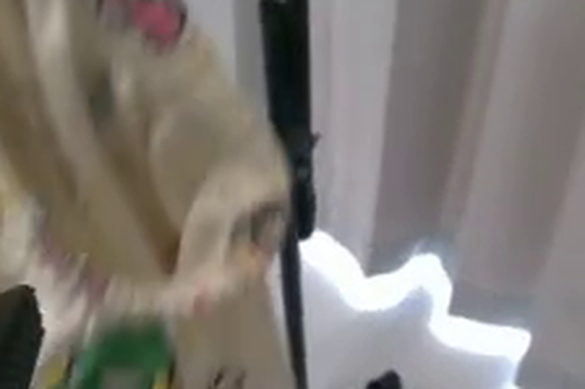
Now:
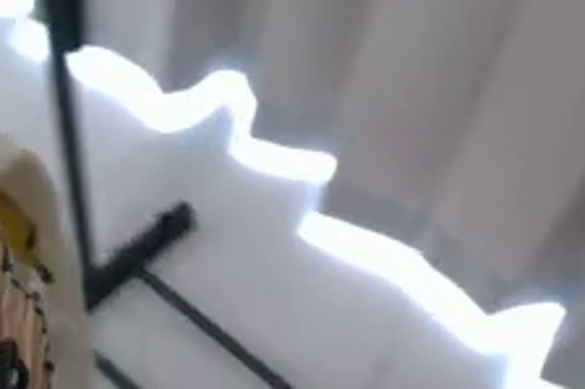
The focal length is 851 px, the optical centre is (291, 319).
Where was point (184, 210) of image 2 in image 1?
[391, 377]
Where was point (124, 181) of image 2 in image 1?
[334, 353]
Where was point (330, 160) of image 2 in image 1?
[525, 336]
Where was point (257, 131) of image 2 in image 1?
[454, 310]
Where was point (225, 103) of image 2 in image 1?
[423, 285]
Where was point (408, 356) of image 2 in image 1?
out of view
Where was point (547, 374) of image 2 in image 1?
out of view
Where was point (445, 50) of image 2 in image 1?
out of view
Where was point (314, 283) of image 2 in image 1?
out of view
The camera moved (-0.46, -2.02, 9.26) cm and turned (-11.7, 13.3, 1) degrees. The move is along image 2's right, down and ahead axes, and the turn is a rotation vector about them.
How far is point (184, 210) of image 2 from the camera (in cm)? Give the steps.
In image 1: (391, 377)
Lens distortion: small
With the camera's turn undone = (391, 377) rotated by (11.7, -13.3, -1) degrees = (191, 202)
Shift in y = 202 - 210 = -8 px, too small to triangulate
Depth by eye ≈ 125.3 cm
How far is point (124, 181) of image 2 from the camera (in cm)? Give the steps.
In image 1: (334, 353)
Lens distortion: small
With the camera's turn undone = (334, 353) rotated by (11.7, -13.3, -1) degrees = (132, 177)
Shift in x = 132 - 124 = 8 px, too small to triangulate
Depth by eye ≈ 127.3 cm
